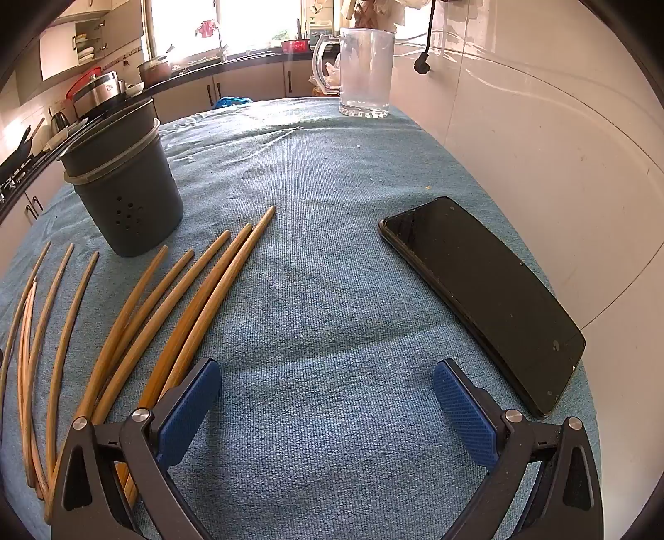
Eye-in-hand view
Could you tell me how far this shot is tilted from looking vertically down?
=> 39 deg
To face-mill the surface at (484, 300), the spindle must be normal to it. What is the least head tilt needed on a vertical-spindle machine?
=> 3 deg
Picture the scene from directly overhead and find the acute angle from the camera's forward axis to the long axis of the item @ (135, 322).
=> 18 deg
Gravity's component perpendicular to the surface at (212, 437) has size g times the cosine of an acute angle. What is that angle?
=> 0 deg
